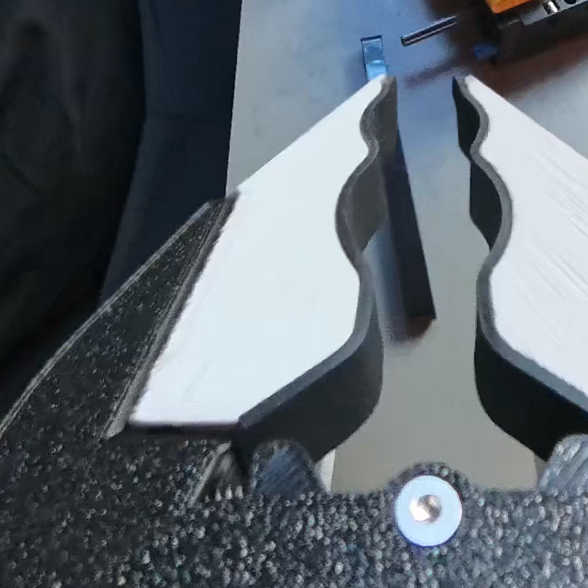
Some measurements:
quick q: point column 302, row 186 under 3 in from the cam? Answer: No
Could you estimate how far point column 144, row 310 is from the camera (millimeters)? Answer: Approximately 85 mm
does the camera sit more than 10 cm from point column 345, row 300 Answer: No
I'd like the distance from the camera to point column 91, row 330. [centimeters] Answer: Approximately 8.4 cm
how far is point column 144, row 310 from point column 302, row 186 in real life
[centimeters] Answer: Approximately 3.1 cm
